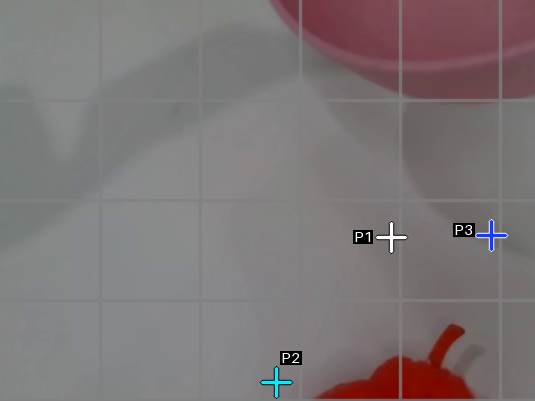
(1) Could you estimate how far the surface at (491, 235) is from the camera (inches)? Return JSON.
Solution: {"estimate_in": 8.9}
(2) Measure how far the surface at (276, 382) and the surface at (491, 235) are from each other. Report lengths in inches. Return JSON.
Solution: {"estimate_in": 3.8}
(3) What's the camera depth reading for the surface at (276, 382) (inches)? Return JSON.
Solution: {"estimate_in": 9.0}
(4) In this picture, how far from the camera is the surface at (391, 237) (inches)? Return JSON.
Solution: {"estimate_in": 9.3}
